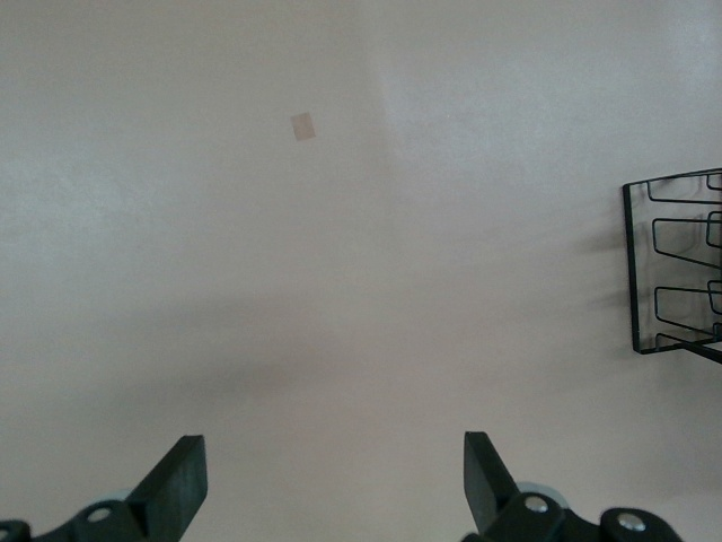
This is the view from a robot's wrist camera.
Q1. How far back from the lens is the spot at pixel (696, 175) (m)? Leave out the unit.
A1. 0.544

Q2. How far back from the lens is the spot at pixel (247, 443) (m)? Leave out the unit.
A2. 0.587

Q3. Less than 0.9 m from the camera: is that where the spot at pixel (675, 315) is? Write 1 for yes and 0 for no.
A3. 1

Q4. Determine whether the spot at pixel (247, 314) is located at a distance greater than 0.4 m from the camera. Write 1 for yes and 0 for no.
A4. 1

